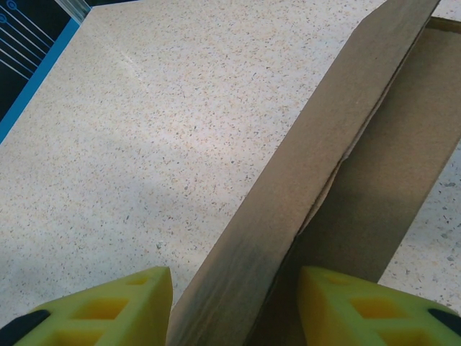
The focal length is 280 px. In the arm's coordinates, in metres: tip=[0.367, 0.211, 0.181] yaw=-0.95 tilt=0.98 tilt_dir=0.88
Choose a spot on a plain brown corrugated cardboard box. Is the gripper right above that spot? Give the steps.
Plain brown corrugated cardboard box: at (359, 161)
Spot straight below the gripper: (308, 303)
Gap right in the picture ≈ 0.045 m
Gap up in the picture ≈ 0.038 m
Picture right, in the arm's axes = (cos(yaw), sin(yaw)) = (cos(-0.95), sin(-0.95)) = (0.582, -0.813)
Picture up, in the arm's axes = (-sin(yaw), cos(yaw)) = (0.813, 0.582)
Move = gap right · picture right + gap up · picture up = 0.045 · (0.582, -0.813) + 0.038 · (0.813, 0.582) = (0.057, -0.014) m
Target = tip + move = (0.367, 0.211) + (0.057, -0.014) = (0.424, 0.197) m
Length of the move = √(0.057² + (-0.014)²) = 0.059 m
Lined up (within 0.02 m)? 0.059 ≥ 0.02, so no
